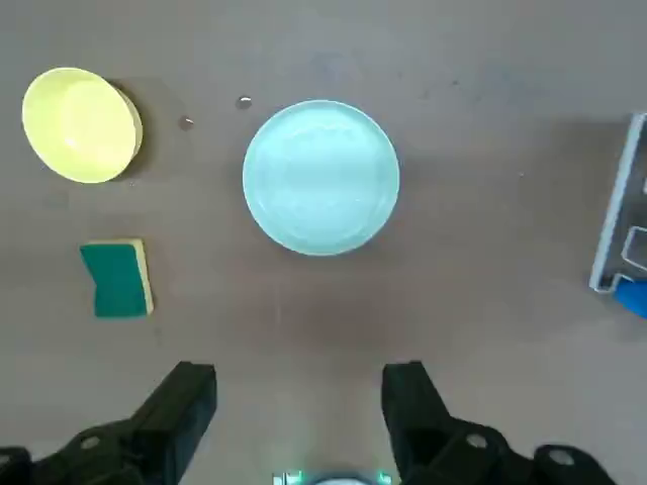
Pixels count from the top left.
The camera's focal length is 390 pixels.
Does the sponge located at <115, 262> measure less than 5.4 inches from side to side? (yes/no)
Yes.
